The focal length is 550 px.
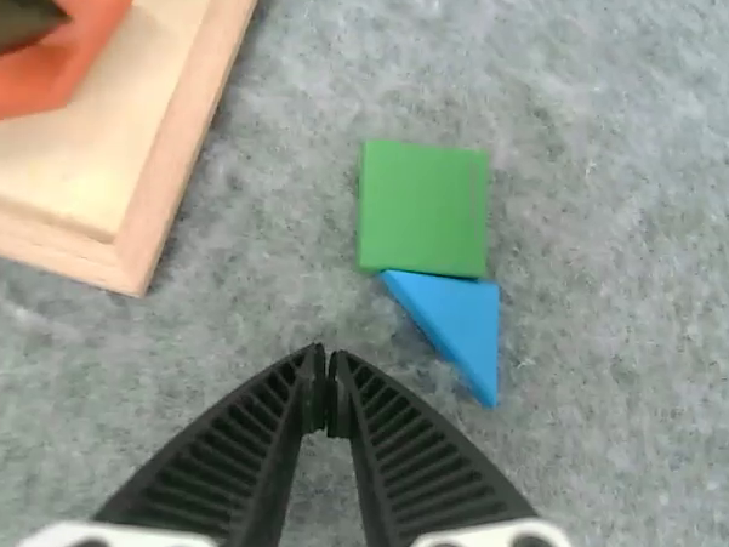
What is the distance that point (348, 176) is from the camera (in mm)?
159

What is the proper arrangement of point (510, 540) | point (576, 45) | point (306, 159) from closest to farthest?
1. point (510, 540)
2. point (306, 159)
3. point (576, 45)

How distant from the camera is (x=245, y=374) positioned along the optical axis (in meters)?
0.141

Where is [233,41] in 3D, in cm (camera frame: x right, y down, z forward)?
(-3.4, -6.1, 14.4)

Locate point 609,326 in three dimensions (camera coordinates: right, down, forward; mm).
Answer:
(79, 17, 176)

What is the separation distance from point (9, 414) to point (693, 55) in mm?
247

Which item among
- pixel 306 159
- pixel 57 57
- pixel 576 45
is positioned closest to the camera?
pixel 57 57

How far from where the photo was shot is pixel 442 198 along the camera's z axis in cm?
15.2

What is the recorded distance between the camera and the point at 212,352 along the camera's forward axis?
0.459 feet

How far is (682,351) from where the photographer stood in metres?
0.184

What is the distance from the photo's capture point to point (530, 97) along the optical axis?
180mm

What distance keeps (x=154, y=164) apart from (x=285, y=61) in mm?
51

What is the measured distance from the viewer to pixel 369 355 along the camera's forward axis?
0.495ft

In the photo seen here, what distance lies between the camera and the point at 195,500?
0.265 feet

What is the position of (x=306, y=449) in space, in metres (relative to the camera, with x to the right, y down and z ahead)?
(-0.015, 0.046, 0.142)

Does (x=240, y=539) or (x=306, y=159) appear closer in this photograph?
(x=240, y=539)

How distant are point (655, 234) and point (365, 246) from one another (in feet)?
0.352

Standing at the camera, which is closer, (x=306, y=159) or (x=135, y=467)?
(x=135, y=467)

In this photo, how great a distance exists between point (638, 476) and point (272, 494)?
5.18 inches

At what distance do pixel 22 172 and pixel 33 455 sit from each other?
66mm

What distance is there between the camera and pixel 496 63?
0.178 metres

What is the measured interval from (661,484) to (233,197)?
0.521 feet

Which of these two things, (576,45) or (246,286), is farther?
(576,45)
